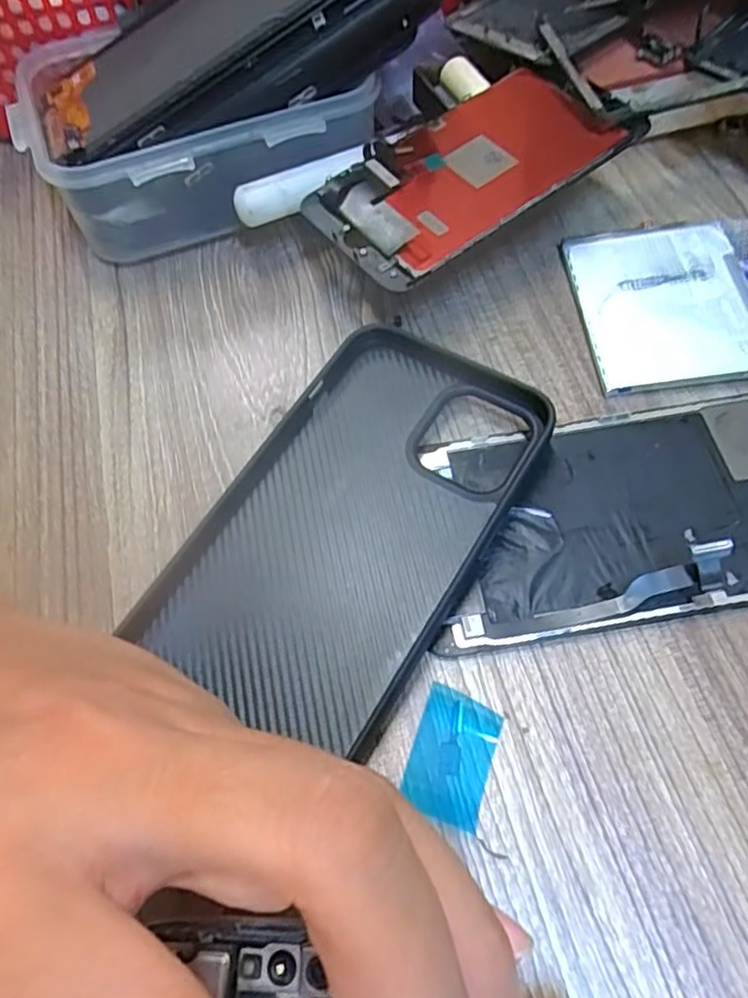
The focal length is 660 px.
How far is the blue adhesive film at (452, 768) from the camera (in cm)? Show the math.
Endpoints: (473, 698), (435, 822)
Real span ~ 3.7 cm
Apparent span = sqrt((473 - 435)**2 + (822 - 698)**2) = 130 px
Distance = focal length * real span / apparent span = 660 * 3.7 / 130 = 18.8 cm
